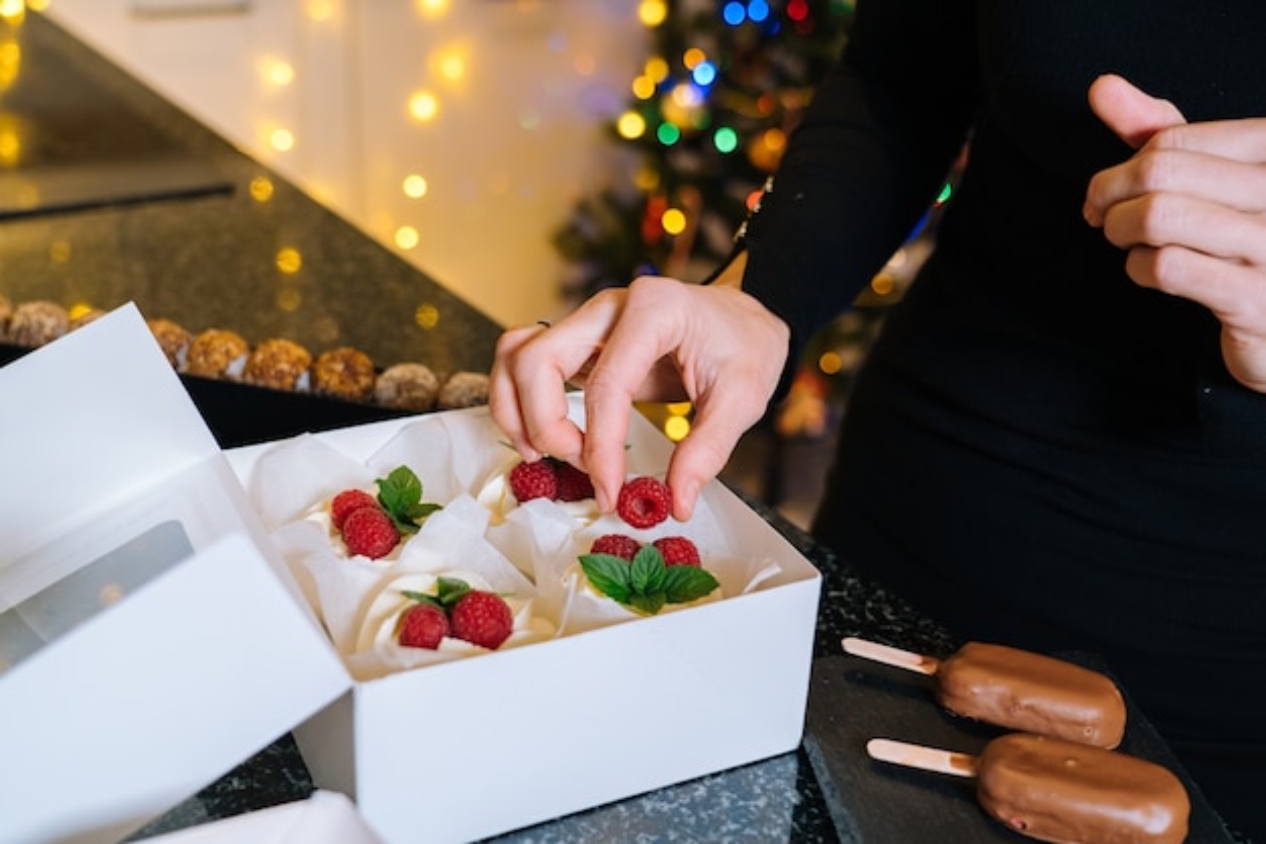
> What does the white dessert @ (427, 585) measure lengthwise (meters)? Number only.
0.062
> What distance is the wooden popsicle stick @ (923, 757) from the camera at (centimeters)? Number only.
73.2
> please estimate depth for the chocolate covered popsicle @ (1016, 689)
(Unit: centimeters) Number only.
74.1
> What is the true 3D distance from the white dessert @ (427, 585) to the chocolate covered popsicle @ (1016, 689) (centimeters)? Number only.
20.5
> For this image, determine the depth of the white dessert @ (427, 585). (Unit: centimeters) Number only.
73.4
